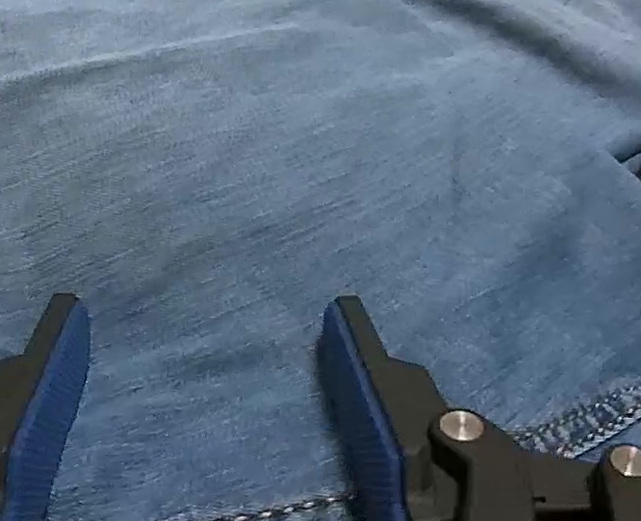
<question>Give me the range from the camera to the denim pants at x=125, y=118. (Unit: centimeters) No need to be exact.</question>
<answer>13 centimeters</answer>
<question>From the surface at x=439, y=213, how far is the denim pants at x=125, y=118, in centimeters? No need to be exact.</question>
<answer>8 centimeters</answer>
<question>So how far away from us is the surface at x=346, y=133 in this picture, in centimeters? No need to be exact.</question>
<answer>15 centimeters</answer>
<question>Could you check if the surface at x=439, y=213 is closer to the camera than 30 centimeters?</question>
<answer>yes</answer>
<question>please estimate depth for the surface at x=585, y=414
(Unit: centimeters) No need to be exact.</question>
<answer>13 centimeters</answer>
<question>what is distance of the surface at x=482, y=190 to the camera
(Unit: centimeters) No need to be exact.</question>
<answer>16 centimeters</answer>
